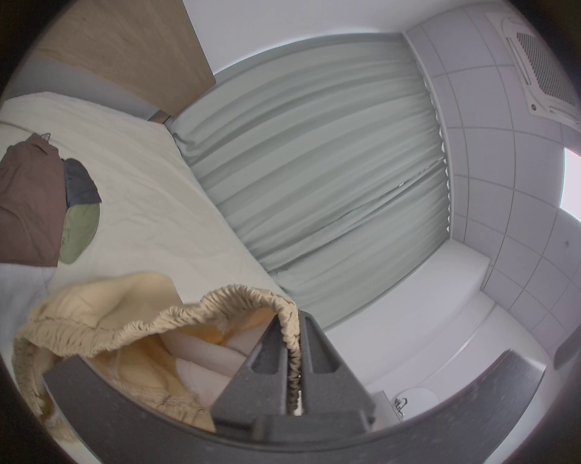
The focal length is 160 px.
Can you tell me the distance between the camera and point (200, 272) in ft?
1.86

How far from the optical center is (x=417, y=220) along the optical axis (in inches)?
60.59

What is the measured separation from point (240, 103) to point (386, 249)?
1.92m

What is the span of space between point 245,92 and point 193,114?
388mm

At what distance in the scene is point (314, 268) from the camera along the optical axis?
58.51 inches

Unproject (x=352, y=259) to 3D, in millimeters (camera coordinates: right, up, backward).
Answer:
(641, -275, -1531)

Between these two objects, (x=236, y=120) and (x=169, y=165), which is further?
(x=236, y=120)

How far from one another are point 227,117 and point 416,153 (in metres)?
1.79

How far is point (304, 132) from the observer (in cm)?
102.7

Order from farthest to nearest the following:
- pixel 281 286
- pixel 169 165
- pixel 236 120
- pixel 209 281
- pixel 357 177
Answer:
pixel 281 286 > pixel 357 177 > pixel 236 120 > pixel 169 165 > pixel 209 281

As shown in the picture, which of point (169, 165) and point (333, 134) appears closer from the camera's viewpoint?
point (169, 165)

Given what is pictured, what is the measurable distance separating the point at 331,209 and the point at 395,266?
1.22 metres

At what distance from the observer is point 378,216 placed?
1.41 metres

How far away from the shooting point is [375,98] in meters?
0.98

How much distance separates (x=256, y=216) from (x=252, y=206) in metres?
0.09

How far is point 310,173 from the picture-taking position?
1.17 metres

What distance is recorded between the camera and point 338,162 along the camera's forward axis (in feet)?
3.84

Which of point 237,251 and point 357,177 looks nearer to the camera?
point 237,251

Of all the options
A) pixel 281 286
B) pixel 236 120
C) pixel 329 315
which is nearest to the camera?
pixel 236 120

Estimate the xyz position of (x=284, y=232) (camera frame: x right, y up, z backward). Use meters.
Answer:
(-0.053, 0.001, -1.344)

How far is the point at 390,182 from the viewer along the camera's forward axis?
52.29 inches

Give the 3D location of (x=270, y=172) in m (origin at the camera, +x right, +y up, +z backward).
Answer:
(-0.149, 0.451, -1.136)

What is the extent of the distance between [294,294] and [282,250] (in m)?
0.55
